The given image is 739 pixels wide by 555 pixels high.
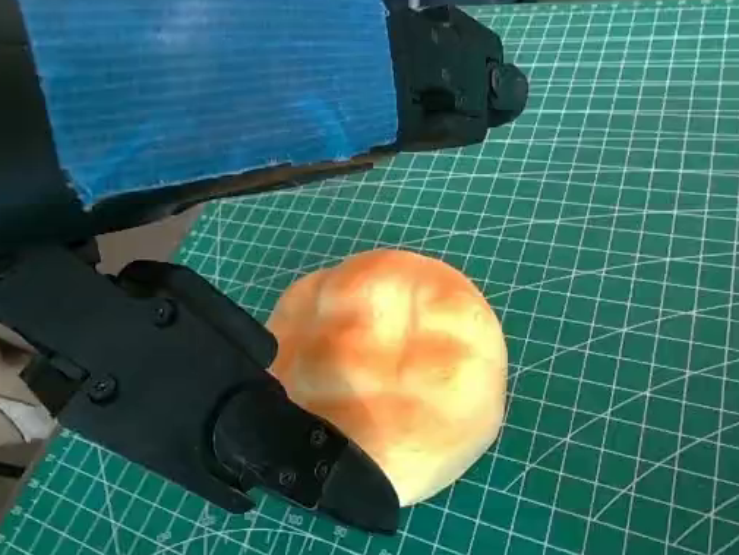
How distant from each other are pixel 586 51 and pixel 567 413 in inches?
6.81

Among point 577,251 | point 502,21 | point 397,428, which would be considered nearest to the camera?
point 397,428

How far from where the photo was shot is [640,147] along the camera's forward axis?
0.712ft

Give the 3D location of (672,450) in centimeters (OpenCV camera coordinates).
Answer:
(8.4, 4.8, 15.7)

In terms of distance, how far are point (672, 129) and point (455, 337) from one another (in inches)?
5.45

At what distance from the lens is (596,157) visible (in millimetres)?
221

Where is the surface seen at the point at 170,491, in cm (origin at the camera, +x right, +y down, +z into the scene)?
(-6.8, 7.3, 20.2)

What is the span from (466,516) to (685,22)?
0.230 metres

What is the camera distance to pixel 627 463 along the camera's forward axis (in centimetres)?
15.9

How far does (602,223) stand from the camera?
204 mm

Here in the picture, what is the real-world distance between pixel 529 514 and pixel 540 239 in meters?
0.096

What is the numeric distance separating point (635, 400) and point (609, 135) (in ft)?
0.367

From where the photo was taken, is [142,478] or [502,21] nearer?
[142,478]

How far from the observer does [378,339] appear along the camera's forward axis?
0.150 meters

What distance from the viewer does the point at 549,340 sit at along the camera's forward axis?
0.187m

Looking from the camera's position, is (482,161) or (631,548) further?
(482,161)

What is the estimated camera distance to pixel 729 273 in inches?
7.01

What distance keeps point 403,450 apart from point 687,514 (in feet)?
0.255

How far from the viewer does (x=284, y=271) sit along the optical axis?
9.50 inches

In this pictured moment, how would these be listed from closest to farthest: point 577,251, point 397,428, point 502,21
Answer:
point 397,428, point 577,251, point 502,21

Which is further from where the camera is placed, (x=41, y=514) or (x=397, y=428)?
(x=41, y=514)

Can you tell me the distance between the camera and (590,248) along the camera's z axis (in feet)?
0.657

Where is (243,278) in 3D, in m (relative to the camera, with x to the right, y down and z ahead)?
(-0.053, 0.000, 0.247)
